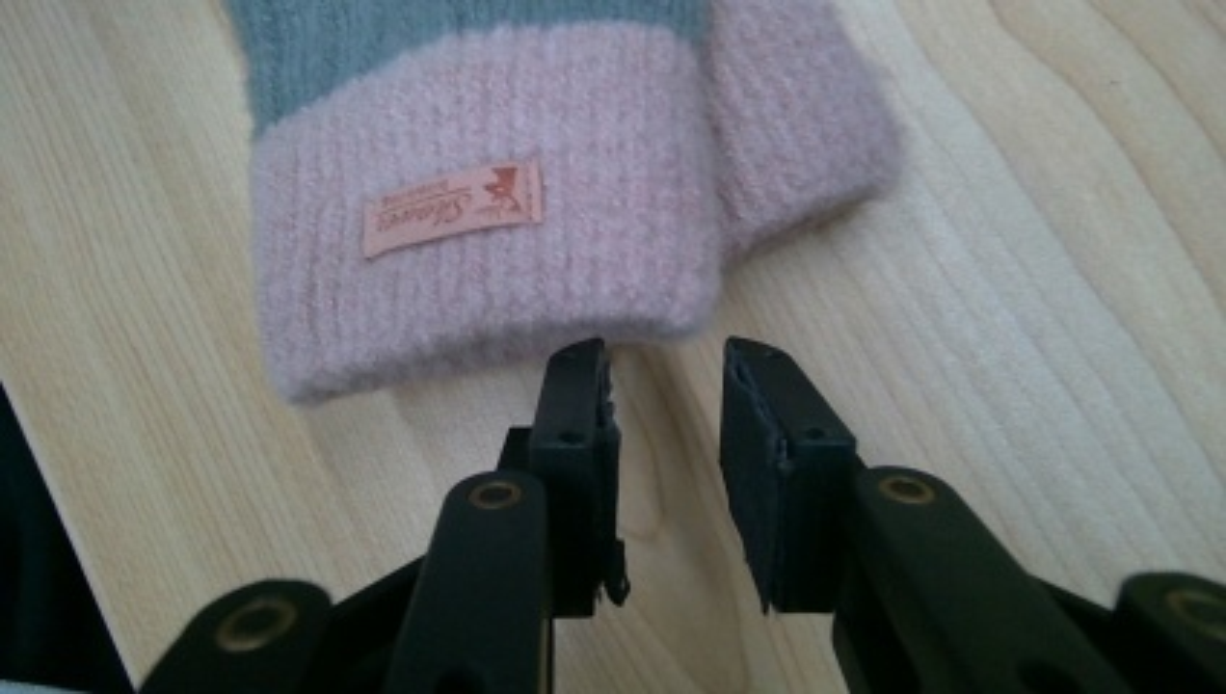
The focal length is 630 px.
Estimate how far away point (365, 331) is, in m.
0.104
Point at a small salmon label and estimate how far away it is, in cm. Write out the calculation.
Location: (452, 212)
Endpoints: (366, 225), (538, 187)
Span in the image = √((538 - 366)² + (225 - 187)²) = 176 px
Real span ≈ 3.0 cm
Depth = focal length · real span / span in the image = 630 · 3.0 / 176 = 10.7 cm
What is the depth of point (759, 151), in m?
0.111
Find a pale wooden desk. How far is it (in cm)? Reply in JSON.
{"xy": [1010, 287], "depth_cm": 12.2}
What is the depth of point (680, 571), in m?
0.126
